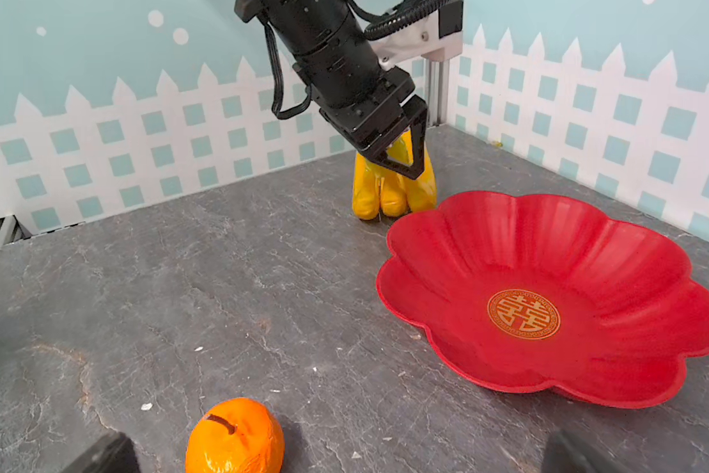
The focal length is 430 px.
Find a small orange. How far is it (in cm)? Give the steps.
Location: (233, 462)
Opposite edges: (187, 448), (281, 462)
Size in pixels = sqrt((281 - 187)^2 + (462 - 448)^2) = 95 px
Physical size ≈ 5.7 cm
Depth = focal length * physical size / size in pixels = 430 * 5.7 / 95 = 25.8 cm
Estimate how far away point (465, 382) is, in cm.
32.9
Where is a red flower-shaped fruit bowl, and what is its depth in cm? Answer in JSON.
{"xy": [552, 296], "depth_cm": 39.6}
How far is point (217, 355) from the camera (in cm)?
37.0
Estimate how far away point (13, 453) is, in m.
0.308
